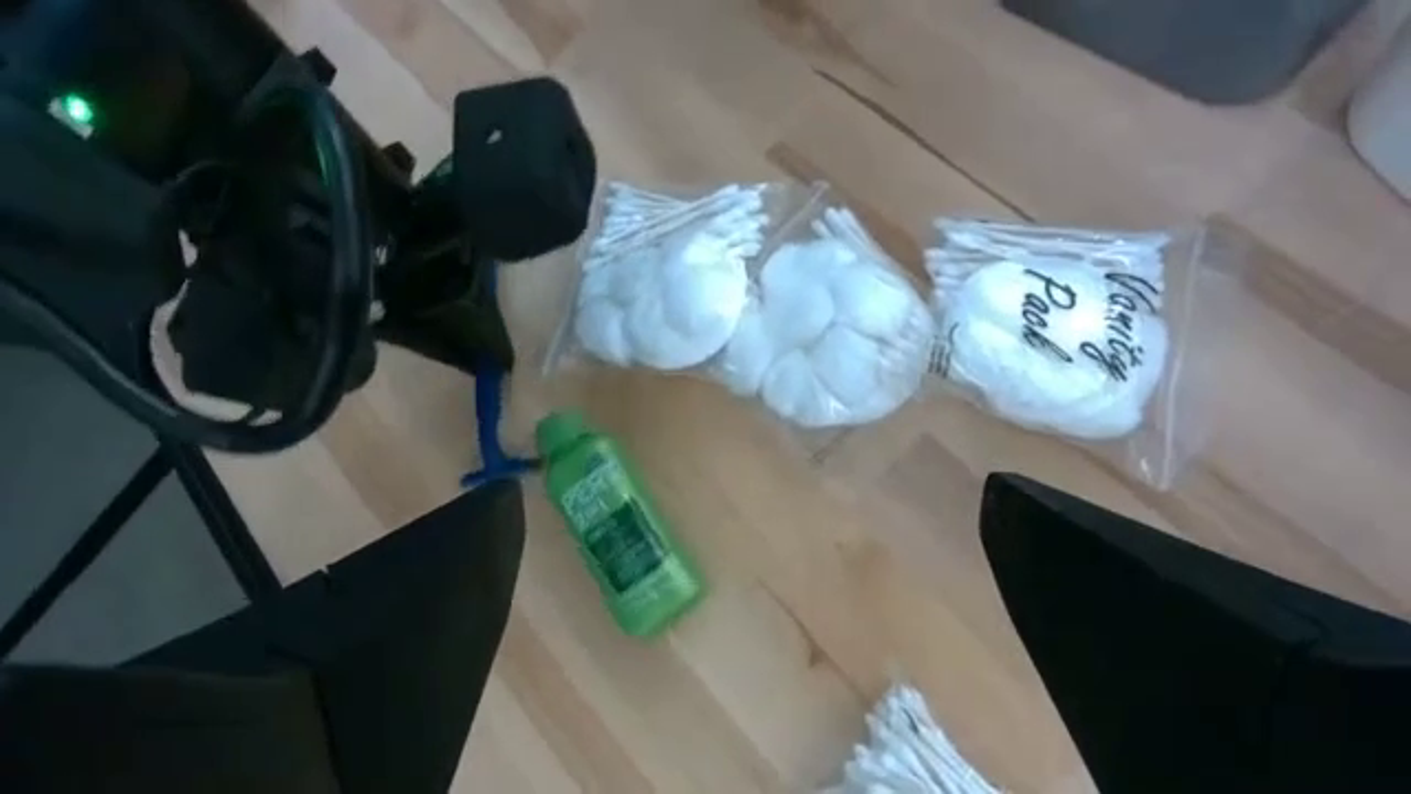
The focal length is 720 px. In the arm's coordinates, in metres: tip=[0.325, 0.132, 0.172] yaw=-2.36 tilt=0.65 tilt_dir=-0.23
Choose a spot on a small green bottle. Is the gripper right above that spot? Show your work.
Small green bottle: pixel (633, 554)
Spot straight below the gripper: (905, 524)
Offset right in the image ≈ -0.100 m
Offset up in the image ≈ -0.012 m
Image right, in the arm's axes = (cos(yaw), sin(yaw)) = (cos(-2.36), sin(-2.36)) = (-0.710, -0.704)
Image up, in the arm's axes = (-sin(yaw), cos(yaw)) = (0.704, -0.710)
Move = offset right × image right + offset up × image up = -0.100 × (-0.710, -0.704) + (-0.012) × (0.704, -0.710) = (0.063, 0.079) m
Target = tip + move = (0.325, 0.132) + (0.063, 0.079) = (0.388, 0.211) m
Distance to move = √(0.063² + 0.079²) = 0.101 m
Lined up (within 0.02 m)? 0.101 ≥ 0.02, so no
